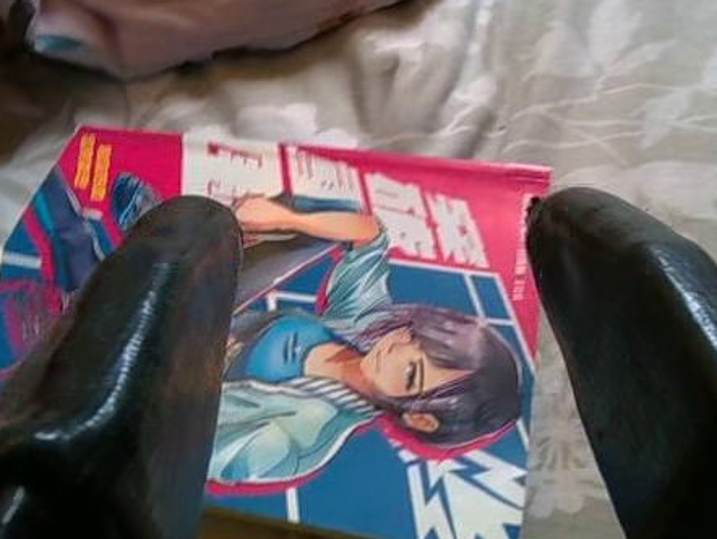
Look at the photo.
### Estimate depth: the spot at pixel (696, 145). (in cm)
27.1

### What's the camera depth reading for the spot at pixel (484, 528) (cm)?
17.9

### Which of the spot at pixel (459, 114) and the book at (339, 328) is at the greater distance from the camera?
spot at pixel (459, 114)

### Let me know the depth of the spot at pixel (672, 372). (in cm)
6.3

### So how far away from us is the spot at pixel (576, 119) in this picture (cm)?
28.6

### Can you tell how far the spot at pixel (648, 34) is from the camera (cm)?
31.5

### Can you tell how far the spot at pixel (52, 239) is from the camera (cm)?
26.0

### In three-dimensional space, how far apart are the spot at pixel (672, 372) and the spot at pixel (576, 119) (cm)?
24.5

